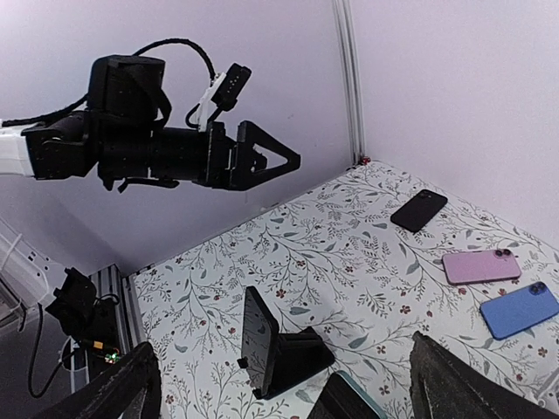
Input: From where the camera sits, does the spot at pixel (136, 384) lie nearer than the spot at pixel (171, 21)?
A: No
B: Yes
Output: B
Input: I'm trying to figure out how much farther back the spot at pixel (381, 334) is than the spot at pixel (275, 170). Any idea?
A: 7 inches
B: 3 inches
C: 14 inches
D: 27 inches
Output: B
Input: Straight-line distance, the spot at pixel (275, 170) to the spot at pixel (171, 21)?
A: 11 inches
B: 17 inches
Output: B
